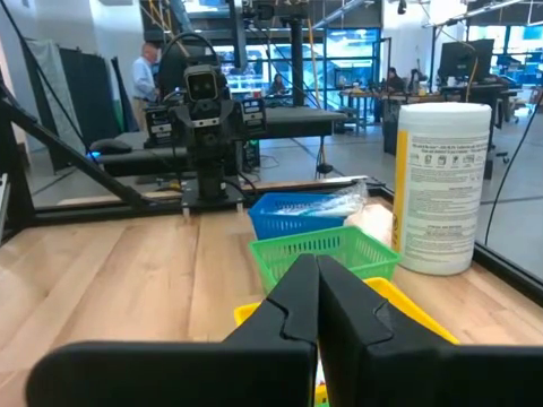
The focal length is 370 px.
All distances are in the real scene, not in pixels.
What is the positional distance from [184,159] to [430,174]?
747 mm

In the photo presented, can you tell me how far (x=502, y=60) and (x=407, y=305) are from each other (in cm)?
561.5

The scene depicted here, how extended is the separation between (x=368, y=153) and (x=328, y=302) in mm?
4702

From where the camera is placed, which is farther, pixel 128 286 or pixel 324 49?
pixel 324 49

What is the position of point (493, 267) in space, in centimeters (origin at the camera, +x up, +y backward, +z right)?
(-8.3, -46.2, 29.0)

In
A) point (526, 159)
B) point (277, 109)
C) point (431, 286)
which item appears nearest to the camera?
point (431, 286)

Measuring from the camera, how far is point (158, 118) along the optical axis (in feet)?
1.89

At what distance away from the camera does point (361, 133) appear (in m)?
5.28

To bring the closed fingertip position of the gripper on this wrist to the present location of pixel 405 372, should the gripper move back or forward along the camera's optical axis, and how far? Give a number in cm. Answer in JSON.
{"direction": "back", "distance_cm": 6.4}

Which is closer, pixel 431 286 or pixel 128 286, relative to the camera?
pixel 431 286

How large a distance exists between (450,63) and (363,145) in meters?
1.63

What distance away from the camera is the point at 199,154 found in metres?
0.72

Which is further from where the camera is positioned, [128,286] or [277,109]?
[277,109]

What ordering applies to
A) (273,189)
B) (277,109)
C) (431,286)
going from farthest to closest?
(277,109) → (273,189) → (431,286)

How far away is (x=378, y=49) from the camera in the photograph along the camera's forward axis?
15.394 feet

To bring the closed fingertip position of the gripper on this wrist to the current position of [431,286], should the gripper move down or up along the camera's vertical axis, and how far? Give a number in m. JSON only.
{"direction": "down", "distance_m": 0.084}

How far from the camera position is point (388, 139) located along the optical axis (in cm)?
470.1

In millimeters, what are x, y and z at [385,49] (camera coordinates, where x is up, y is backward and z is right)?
(2037, -4761, 1502)

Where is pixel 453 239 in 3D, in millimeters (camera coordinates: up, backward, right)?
(-45, -449, 228)

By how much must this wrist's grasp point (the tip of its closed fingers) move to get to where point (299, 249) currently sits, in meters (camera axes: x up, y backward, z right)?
(-0.041, -0.367, 0.022)

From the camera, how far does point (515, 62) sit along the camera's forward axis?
4.65 meters

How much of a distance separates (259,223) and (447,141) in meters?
0.29

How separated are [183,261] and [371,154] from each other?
424.1cm

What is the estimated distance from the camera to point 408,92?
4.42 meters

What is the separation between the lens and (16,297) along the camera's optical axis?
18.51 inches

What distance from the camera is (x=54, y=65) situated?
409.8 cm

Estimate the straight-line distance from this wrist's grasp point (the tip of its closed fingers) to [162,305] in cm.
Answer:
37.2
